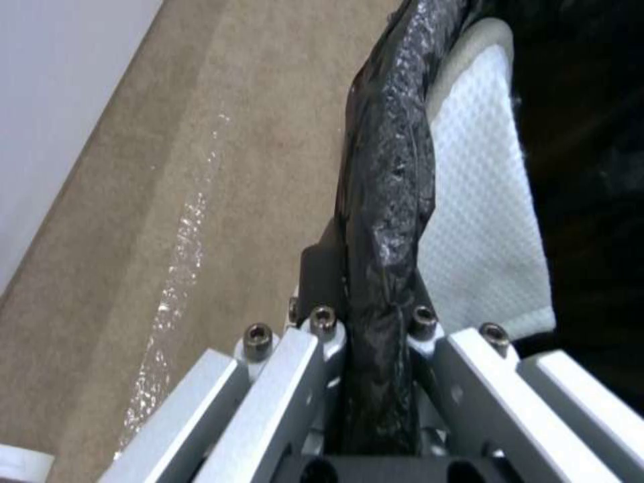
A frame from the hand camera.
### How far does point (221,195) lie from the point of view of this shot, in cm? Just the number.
64.8

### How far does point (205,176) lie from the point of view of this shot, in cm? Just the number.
65.8

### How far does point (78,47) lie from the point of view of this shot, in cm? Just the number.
54.6

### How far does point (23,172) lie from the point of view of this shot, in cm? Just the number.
47.3

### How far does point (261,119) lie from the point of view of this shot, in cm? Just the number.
75.7

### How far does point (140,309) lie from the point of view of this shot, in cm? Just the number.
52.5

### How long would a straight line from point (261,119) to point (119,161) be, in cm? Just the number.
29.9

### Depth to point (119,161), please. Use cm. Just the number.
62.8

